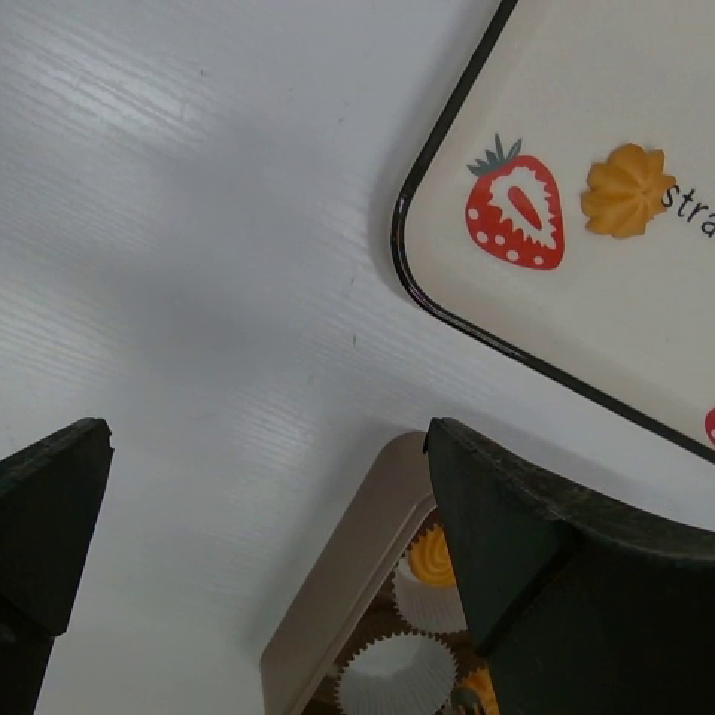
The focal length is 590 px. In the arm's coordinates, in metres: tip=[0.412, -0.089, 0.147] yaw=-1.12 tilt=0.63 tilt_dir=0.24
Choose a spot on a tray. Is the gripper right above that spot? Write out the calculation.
Tray: at (638, 321)
Where the gripper would land: (235, 325)
Offset right in the picture ≈ 0.207 m
Offset up in the picture ≈ -0.004 m
Picture right, in the arm's axes = (cos(yaw), sin(yaw)) = (cos(-1.12), sin(-1.12)) = (0.436, -0.900)
Picture up, in the arm's axes = (-sin(yaw), cos(yaw)) = (0.900, 0.436)
Move = offset right · picture right + offset up · picture up = 0.207 · (0.436, -0.900) + (-0.004) · (0.900, 0.436) = (0.087, -0.188) m
New position = tip + move = (0.412, -0.089) + (0.087, -0.188) = (0.499, -0.277) m
Length of the move = √(0.087² + (-0.188)²) = 0.207 m
Lined up (within 0.02 m)? 0.207 ≥ 0.02, so no
